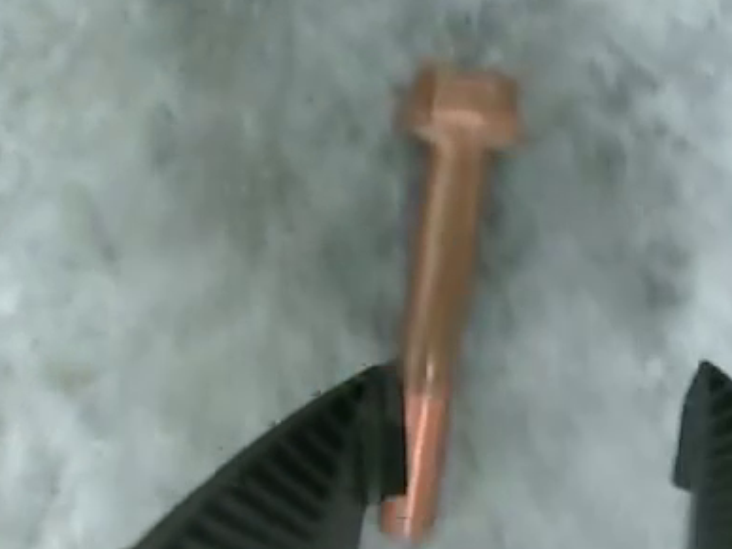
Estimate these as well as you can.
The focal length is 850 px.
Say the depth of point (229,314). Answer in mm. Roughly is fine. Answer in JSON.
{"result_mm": 143}

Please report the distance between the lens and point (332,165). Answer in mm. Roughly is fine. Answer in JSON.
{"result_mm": 136}

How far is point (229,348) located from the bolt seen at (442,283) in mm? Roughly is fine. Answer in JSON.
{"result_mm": 40}

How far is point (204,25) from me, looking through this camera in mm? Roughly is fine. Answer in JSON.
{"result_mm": 134}

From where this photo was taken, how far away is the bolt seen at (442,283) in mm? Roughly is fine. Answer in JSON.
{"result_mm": 127}

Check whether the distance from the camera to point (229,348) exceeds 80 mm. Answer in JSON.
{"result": true}

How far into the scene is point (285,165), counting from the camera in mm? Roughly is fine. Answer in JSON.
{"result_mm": 137}

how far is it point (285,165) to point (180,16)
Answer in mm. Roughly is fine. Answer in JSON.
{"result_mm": 28}

